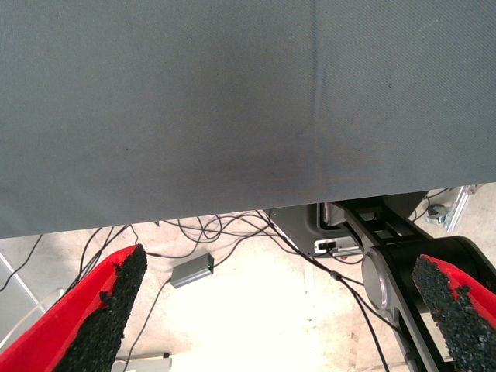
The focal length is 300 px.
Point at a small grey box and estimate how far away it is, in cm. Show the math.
Location: (198, 267)
Edges: (170, 279), (213, 262)
Size in pixels = sqrt((213 - 170)**2 + (279 - 262)**2) = 46 px
True size ~ 21.8 cm
Depth = focal length * true size / size in pixels = 300 * 21.8 / 46 = 142.2 cm
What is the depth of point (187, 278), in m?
1.38
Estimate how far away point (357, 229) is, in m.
0.69
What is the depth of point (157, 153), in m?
0.20
